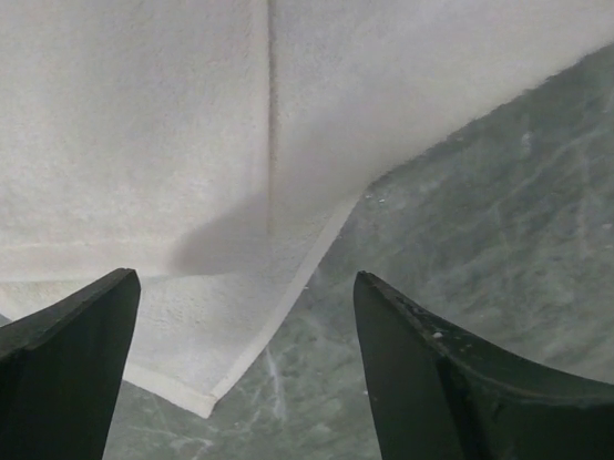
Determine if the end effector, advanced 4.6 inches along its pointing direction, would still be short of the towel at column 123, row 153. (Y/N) N
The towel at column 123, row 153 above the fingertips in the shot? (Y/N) Y
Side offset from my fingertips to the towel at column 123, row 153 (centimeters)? 4.9 centimeters left
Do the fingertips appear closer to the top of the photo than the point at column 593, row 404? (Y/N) Y
